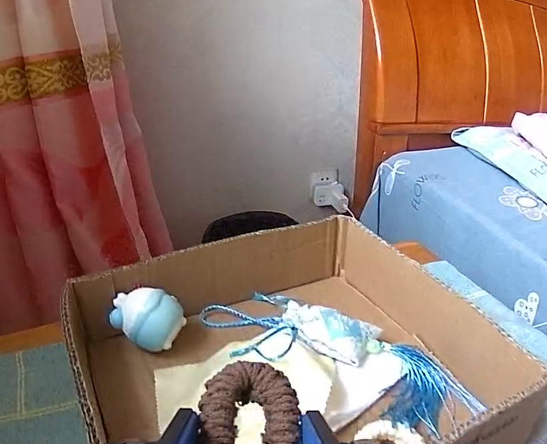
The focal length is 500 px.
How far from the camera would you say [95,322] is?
0.366m

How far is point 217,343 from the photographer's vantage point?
1.234ft

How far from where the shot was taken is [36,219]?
0.717m

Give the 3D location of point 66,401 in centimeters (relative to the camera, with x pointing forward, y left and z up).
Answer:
(32.8, 15.5, -13.0)

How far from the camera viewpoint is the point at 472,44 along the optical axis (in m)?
1.230

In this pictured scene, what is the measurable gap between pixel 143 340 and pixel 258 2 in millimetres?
1025

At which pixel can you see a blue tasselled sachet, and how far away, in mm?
(336,333), 338 mm

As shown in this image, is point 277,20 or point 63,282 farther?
point 277,20

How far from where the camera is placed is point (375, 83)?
3.832ft

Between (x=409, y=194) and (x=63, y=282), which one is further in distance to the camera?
(x=409, y=194)

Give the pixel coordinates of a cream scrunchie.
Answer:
(390, 436)

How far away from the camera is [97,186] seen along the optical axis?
78.0 centimetres

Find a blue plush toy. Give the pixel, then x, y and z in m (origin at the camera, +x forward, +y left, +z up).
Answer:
[151,320], at (0.343, 0.088, -0.069)

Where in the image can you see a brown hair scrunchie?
[250,433]

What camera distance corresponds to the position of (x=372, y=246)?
411 millimetres

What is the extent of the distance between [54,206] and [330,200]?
33.27 inches

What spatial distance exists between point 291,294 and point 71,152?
47.2 centimetres

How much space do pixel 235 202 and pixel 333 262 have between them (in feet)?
2.917

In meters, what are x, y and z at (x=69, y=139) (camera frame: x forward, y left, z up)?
(0.720, 0.313, 0.138)

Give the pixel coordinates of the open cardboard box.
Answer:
[509,396]

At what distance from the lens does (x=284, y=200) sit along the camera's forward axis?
1392 millimetres

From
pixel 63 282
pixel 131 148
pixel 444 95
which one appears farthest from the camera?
pixel 444 95
